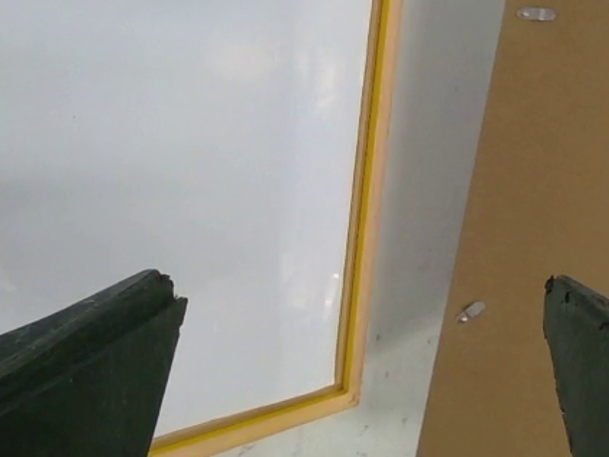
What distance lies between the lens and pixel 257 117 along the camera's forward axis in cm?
43.6

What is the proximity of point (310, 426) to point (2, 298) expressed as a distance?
276 mm

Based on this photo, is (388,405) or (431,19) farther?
(388,405)

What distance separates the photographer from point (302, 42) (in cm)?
44.5

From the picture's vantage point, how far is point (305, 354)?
20.07 inches

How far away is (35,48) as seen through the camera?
1.124 ft

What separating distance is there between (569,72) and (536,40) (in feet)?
0.097

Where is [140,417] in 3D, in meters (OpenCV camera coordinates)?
(-0.033, 0.038, 0.131)

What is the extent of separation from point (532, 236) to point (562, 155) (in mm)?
57

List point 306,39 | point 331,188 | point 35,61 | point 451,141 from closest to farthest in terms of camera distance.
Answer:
point 35,61 → point 306,39 → point 331,188 → point 451,141

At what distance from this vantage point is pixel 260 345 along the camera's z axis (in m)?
0.480

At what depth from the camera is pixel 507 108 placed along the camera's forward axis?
0.399 m

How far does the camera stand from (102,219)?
0.385m

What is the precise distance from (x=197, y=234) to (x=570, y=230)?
0.249m

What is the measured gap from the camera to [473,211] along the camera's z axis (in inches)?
16.64

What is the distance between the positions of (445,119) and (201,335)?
289 millimetres

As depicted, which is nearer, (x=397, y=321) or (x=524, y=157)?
(x=524, y=157)

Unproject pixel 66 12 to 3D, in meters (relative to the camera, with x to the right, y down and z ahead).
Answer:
(-0.126, -0.116, 0.347)

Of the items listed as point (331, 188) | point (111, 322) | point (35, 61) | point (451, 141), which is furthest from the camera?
point (451, 141)

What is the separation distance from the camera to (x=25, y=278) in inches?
14.37

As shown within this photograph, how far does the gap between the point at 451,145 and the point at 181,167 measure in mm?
272

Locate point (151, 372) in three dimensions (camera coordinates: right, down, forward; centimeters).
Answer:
(-3.2, 3.0, 13.6)

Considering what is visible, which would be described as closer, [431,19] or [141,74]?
[141,74]
